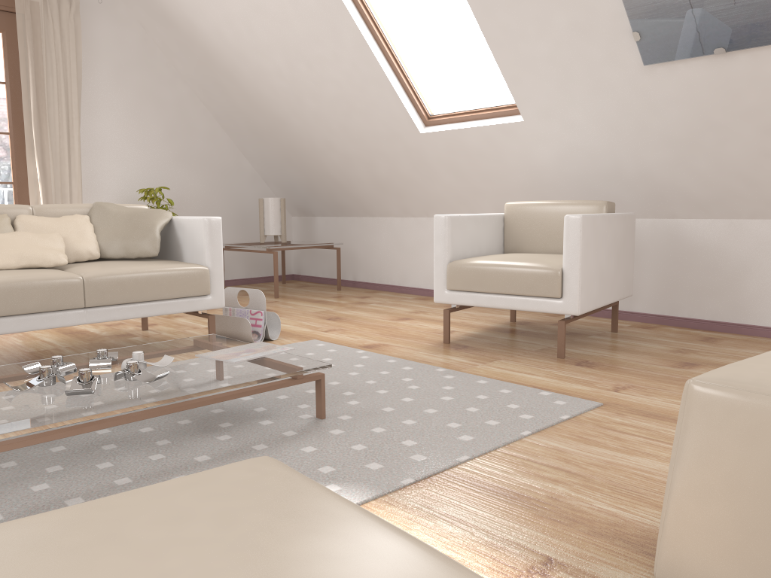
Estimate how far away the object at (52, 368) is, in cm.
199.0
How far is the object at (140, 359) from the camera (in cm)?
205.4
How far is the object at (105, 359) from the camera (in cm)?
210.0
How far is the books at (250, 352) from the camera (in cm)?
225.3
